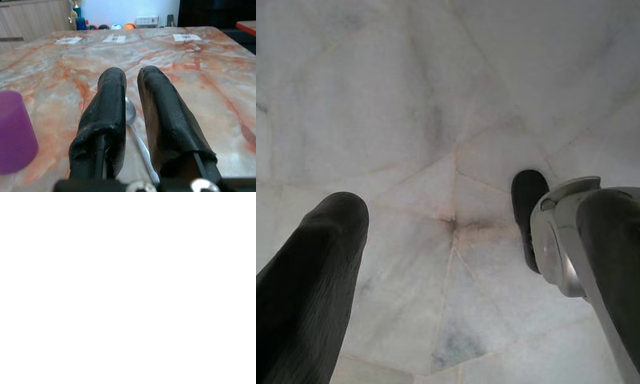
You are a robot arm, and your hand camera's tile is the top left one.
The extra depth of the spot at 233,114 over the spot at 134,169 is 7 centimeters.
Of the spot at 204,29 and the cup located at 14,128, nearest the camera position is the cup located at 14,128.
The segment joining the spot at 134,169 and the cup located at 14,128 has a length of 15 centimeters.
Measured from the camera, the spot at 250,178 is 6 centimeters away.
